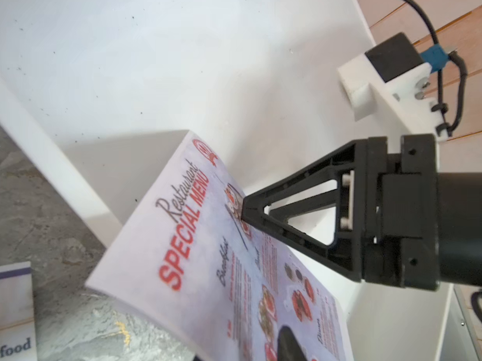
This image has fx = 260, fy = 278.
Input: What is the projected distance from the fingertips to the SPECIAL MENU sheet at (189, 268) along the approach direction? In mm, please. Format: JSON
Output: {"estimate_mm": 10}
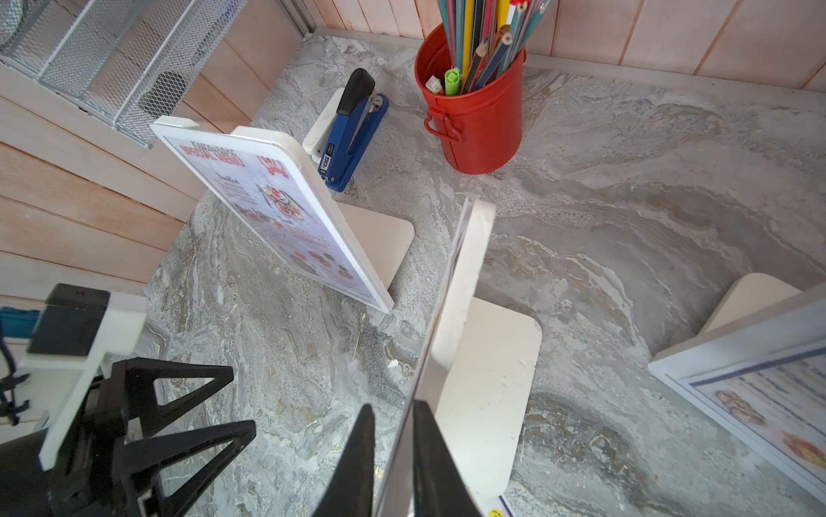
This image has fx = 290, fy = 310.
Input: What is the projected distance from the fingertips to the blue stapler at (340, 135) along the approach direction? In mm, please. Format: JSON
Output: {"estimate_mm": 356}
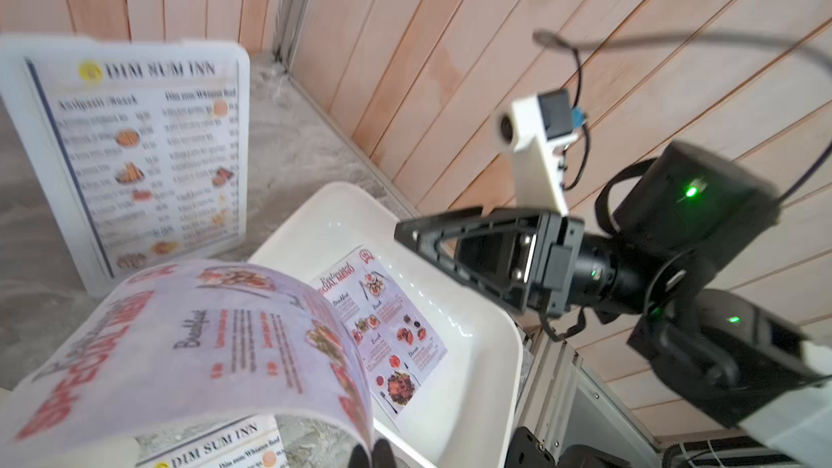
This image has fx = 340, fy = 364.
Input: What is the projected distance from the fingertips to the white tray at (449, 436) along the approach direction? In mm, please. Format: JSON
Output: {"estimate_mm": 237}
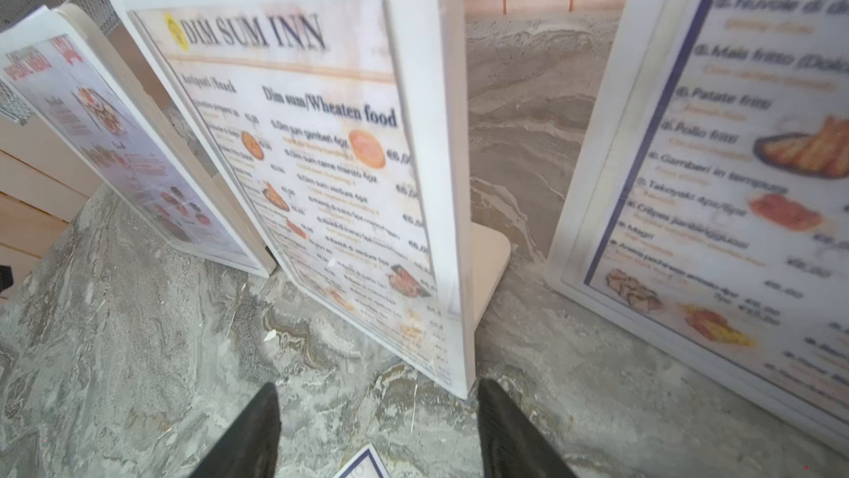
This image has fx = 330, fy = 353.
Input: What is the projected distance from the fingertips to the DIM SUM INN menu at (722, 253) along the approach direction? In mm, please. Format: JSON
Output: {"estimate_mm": 50}
